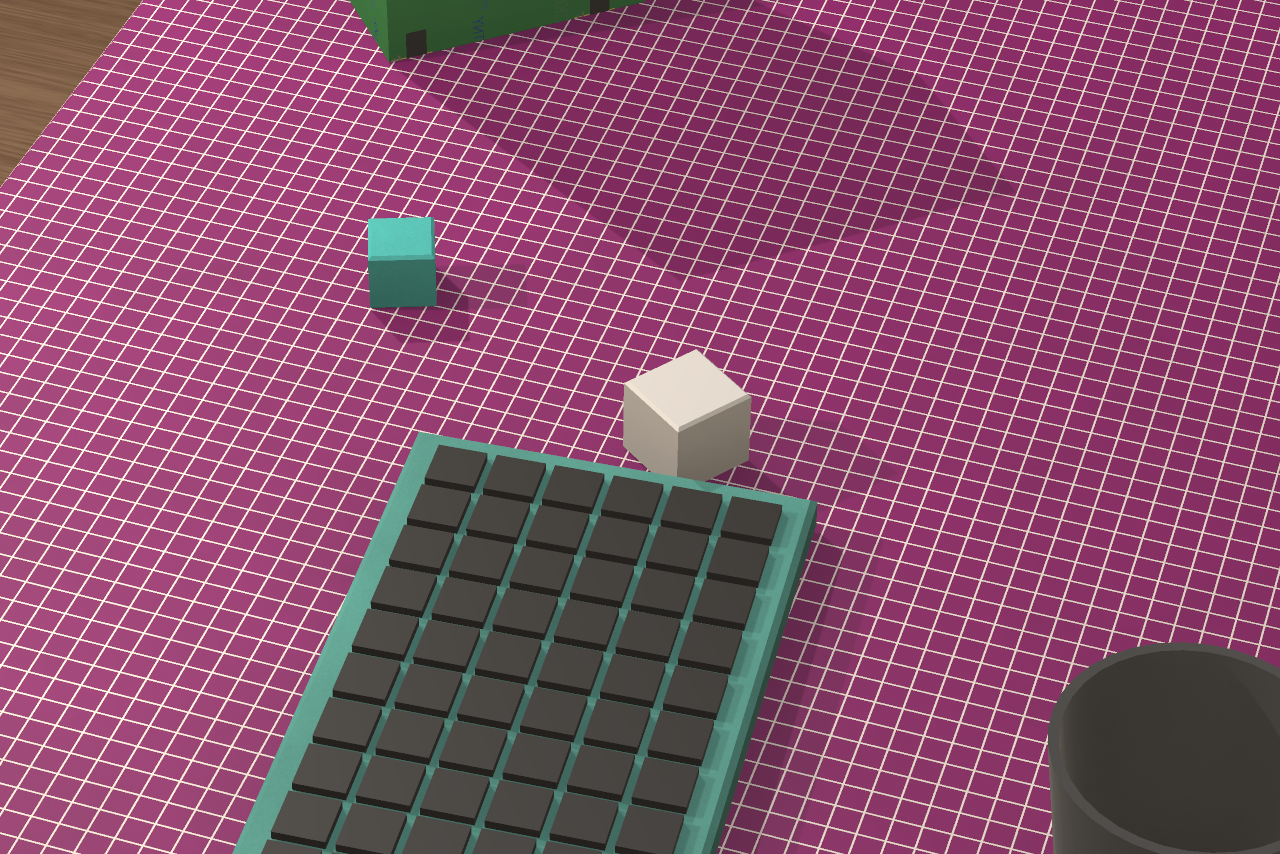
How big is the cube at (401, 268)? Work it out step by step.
True span ≈ 3.0 cm
Edge pixels: (400, 218), (403, 306)
Span in pixels = √((403 - 400)² + (306 - 218)²) = 88 px
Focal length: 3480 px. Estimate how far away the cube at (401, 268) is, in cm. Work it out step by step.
Distance from the camera = focal length × true span / span in pixels = 3480 × 3.0 / 88 = 118.6 cm
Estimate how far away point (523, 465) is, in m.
1.092
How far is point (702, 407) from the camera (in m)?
1.096
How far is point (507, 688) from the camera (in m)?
1.020
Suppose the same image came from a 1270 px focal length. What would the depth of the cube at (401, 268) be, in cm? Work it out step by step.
Distance from the camera = focal length × true span / span in pixels = 1270 × 3.0 / 88 = 43.3 cm
